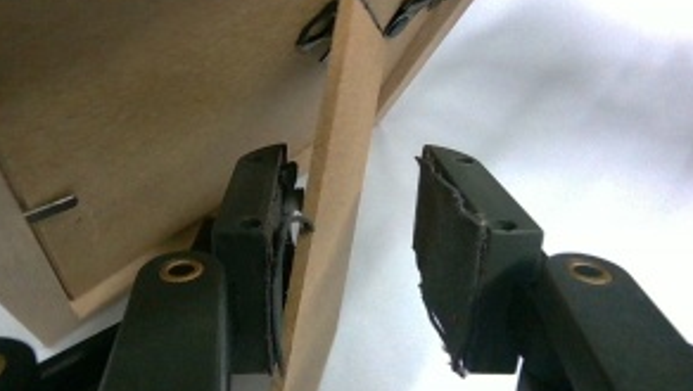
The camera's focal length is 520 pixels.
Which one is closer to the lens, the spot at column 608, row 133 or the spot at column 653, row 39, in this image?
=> the spot at column 608, row 133
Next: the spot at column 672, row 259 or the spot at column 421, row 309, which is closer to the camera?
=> the spot at column 421, row 309
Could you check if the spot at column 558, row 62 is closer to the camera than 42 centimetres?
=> yep
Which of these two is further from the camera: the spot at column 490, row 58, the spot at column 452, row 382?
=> the spot at column 490, row 58
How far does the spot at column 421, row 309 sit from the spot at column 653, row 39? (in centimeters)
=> ~19.2 centimetres
